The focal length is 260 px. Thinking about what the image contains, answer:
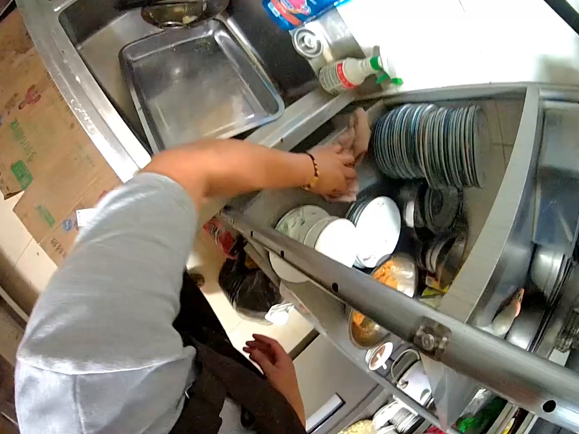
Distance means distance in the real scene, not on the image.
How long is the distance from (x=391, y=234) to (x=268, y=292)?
0.624m

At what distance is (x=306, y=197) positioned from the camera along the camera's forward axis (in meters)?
0.556

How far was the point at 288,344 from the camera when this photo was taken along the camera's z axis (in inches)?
68.98

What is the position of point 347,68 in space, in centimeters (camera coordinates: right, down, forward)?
(12.2, -30.8, 47.0)

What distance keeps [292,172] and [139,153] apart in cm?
27.6

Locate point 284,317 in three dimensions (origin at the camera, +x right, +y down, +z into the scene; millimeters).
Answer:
(-18, 414, 1020)

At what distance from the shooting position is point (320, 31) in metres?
0.511

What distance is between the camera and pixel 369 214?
55.3 cm

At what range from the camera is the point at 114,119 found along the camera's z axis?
365 mm

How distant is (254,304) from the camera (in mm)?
1054

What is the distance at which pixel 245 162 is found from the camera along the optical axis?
300 mm

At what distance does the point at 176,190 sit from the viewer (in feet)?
0.713

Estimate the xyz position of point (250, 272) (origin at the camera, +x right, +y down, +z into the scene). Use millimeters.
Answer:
(-167, 238, 1101)

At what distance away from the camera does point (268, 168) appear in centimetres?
33.5
